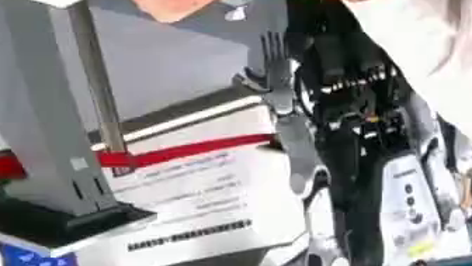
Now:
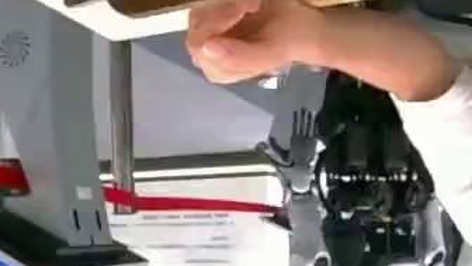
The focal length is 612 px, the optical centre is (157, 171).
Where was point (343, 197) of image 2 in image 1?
[328, 109]
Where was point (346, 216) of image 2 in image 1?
[334, 125]
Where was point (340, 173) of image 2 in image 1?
[320, 86]
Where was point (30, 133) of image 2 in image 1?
[12, 119]
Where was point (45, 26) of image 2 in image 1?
[0, 11]
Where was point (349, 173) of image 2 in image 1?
[328, 84]
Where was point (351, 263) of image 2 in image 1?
[351, 170]
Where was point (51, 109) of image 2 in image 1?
[26, 90]
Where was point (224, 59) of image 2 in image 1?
out of view
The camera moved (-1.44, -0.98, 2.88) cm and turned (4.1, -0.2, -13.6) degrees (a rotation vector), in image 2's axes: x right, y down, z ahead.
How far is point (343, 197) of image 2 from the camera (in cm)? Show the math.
Match in image 1: (328, 109)
Lens distortion: small
Without the rotation = (328, 109) rotated by (-4.1, 0.2, 13.6) degrees = (335, 195)
Disparity in x = 335 - 343 = -8 px, too small to triangulate
Depth ≈ 197.7 cm
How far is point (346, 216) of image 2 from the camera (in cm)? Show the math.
Match in image 1: (334, 125)
Lens distortion: small
Without the rotation = (334, 125) rotated by (-4.1, 0.2, 13.6) degrees = (337, 212)
Disparity in x = 337 - 346 = -9 px, too small to triangulate
Depth ≈ 196.5 cm
